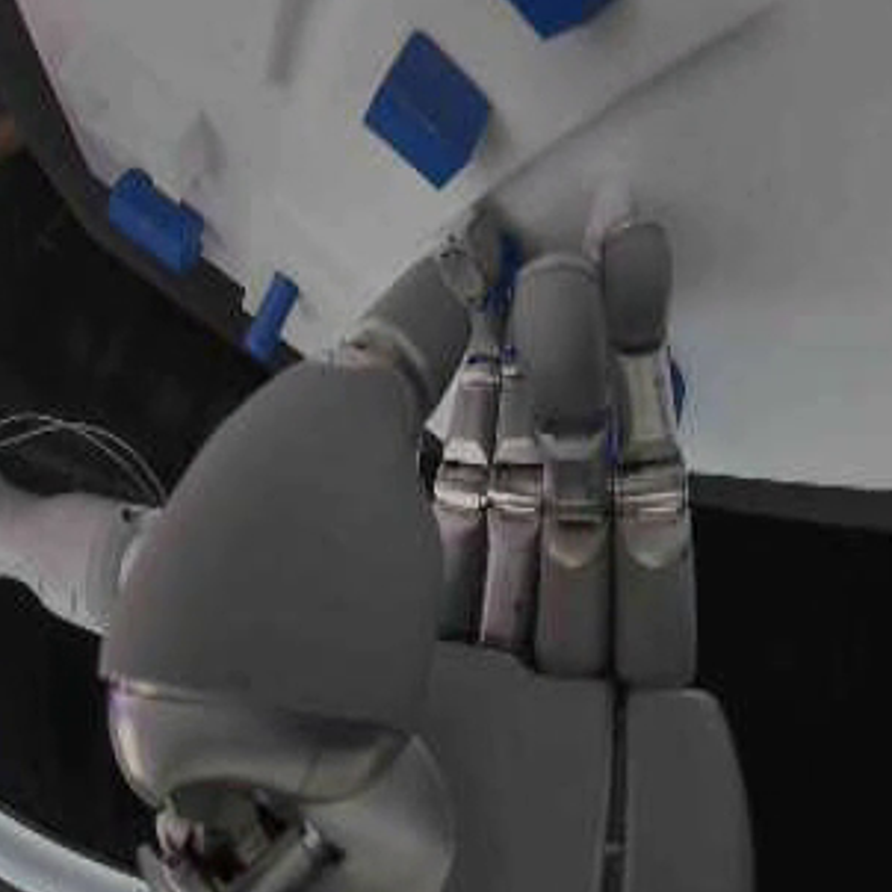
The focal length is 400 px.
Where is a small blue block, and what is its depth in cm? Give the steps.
Location: (423, 107)
Edges: (387, 72), (473, 149)
Size in the image = √((473 - 387)² + (149 - 72)²) = 115 px
Actual size ≈ 2.0 cm
Depth = focal length × actual size / size in the image = 400 × 2.0 / 115 = 7.0 cm
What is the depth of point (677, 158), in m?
0.067
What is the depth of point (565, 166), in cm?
8.5
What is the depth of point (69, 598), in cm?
26.8
